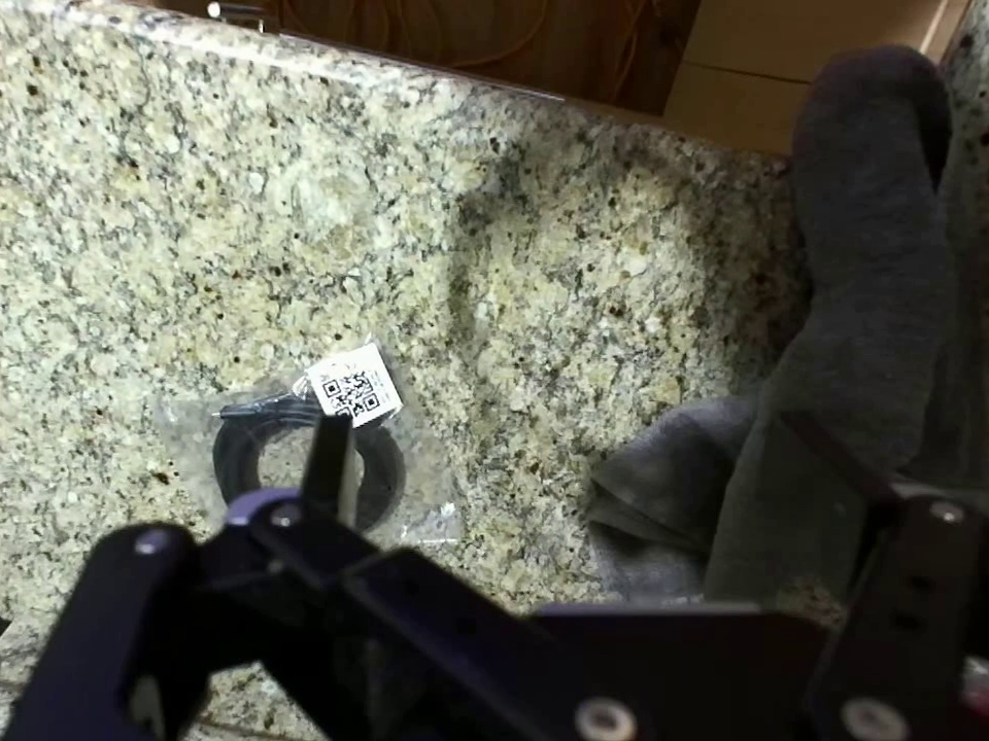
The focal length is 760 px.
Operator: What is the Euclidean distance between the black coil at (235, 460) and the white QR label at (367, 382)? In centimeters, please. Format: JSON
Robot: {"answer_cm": 11.7}
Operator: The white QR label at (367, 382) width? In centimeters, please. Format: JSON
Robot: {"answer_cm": 5.0}
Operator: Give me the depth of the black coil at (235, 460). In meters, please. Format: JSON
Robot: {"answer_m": 0.542}
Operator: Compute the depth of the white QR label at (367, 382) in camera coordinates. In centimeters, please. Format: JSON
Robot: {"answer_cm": 51.0}
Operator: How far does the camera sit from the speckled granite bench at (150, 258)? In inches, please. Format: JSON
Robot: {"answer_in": 19.8}
